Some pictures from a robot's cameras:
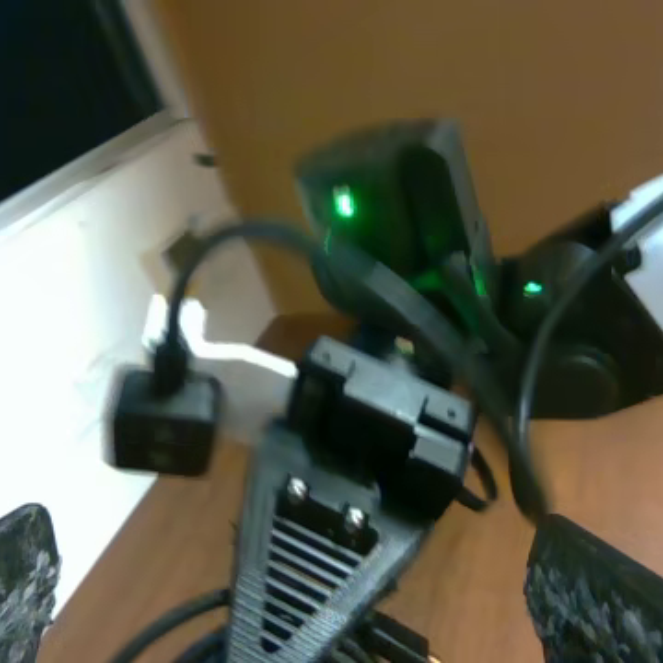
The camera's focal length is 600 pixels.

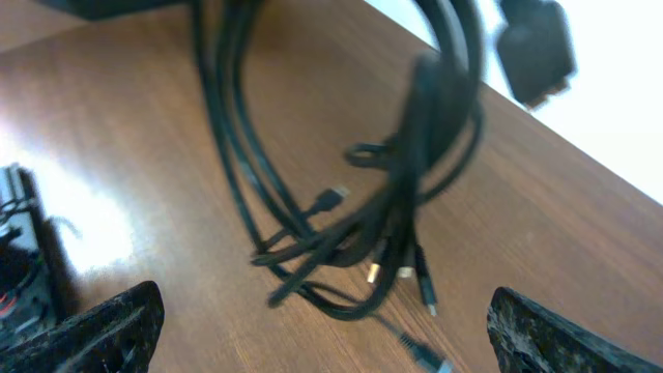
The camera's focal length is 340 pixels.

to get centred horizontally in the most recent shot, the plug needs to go left.
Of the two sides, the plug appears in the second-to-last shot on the left.
